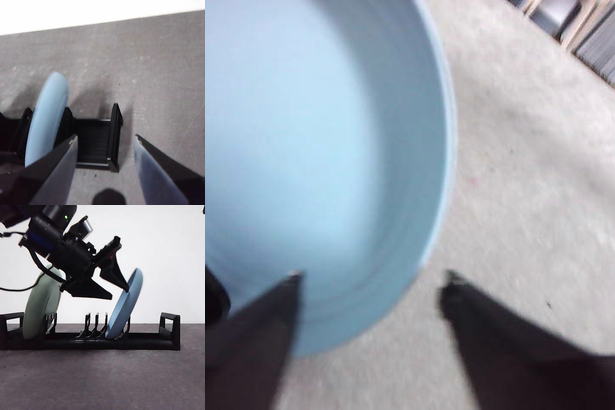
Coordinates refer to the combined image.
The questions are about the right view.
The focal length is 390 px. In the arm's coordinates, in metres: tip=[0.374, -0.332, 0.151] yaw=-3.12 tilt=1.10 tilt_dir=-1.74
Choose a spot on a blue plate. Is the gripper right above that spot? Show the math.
Blue plate: at (273, 146)
Spot straight below the gripper: (336, 350)
Offset right in the image ≈ -0.042 m
Offset up in the image ≈ 0.095 m
Image right, in the arm's axes = (cos(yaw), sin(yaw)) = (cos(-3.12), sin(-3.12)) = (-1.000, -0.022)
Image up, in the arm's axes = (-sin(yaw), cos(yaw)) = (0.022, -1.000)
Move = offset right * image right + offset up * image up = -0.042 * (-1.000, -0.022) + 0.095 * (0.022, -1.000) = (0.044, -0.094) m
Target = tip + move = (0.374, -0.332) + (0.044, -0.094) = (0.418, -0.426) m
Length of the move = sqrt(0.044^2 + (-0.094)^2) = 0.104 m
Lined up (within 0.02 m)? 0.104 >= 0.02, so no
